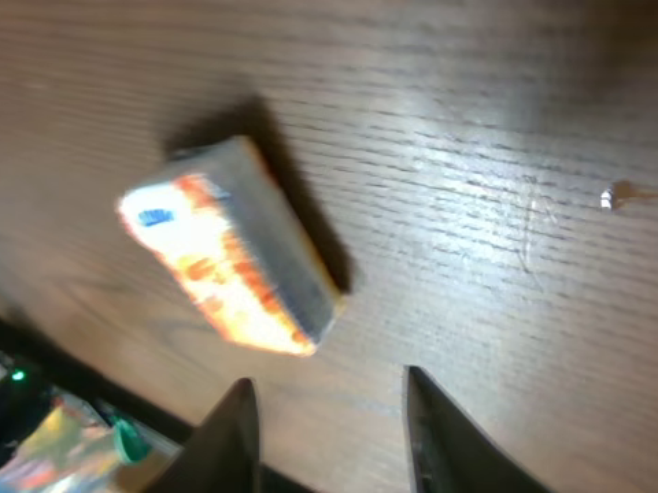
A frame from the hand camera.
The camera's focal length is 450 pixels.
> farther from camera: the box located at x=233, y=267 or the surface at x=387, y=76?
The box located at x=233, y=267.
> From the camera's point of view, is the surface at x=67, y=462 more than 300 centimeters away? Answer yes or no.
No.
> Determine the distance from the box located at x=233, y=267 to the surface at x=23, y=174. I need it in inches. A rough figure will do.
7 inches.
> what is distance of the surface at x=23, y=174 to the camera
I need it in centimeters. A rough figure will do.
23 centimeters.
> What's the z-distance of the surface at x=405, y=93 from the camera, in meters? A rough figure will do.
0.11 meters.
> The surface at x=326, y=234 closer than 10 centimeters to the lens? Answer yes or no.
No.
